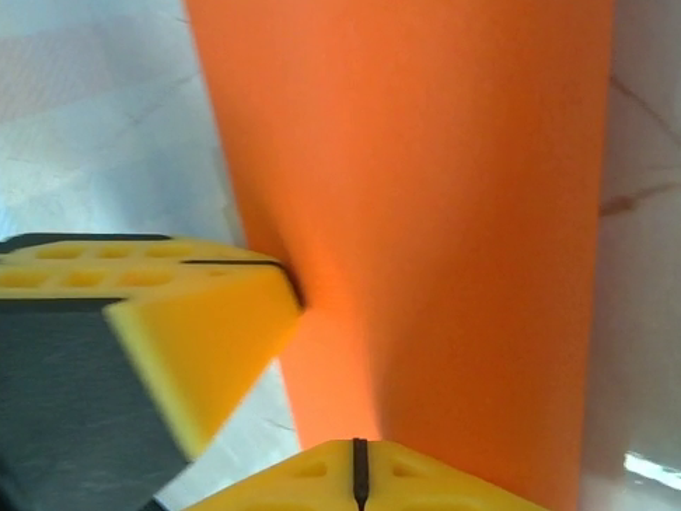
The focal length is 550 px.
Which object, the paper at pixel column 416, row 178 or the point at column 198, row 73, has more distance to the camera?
the point at column 198, row 73
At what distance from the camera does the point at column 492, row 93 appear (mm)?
71 mm
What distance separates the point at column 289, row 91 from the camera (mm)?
100 mm
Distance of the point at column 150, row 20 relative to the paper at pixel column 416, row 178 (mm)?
76 mm
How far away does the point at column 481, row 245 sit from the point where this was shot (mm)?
83 mm
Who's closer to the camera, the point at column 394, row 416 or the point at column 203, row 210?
the point at column 394, row 416
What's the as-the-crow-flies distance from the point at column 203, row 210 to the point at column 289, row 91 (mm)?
55 mm
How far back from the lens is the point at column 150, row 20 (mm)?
123 mm
